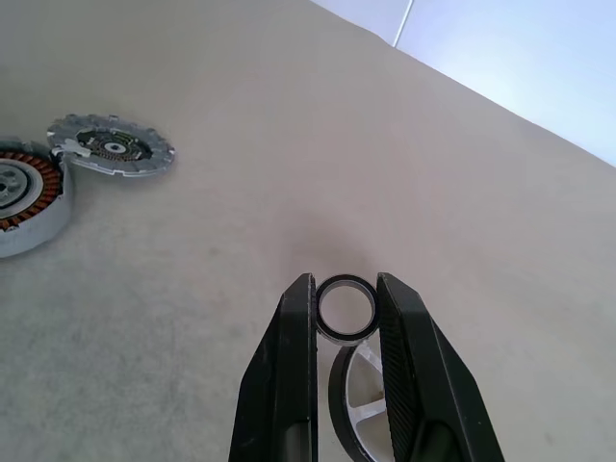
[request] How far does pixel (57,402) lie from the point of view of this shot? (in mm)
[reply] about 192 mm
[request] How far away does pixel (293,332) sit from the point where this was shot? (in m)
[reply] about 0.075 m
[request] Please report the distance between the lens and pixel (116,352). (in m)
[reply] about 0.215 m
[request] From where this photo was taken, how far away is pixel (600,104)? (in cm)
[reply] about 61.7 cm
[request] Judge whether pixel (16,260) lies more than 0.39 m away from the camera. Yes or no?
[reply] no
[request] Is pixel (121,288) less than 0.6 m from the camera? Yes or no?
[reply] yes
